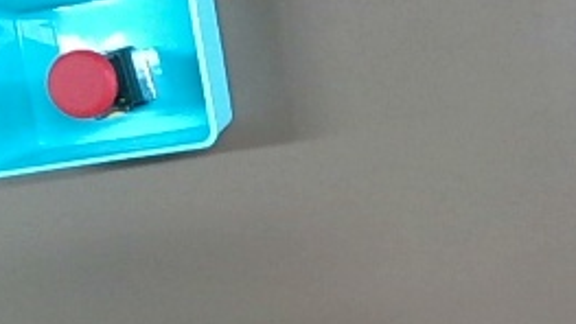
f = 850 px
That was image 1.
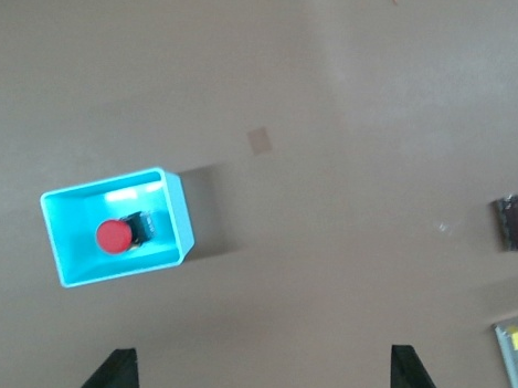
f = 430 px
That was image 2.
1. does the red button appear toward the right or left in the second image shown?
left
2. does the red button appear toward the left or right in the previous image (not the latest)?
left
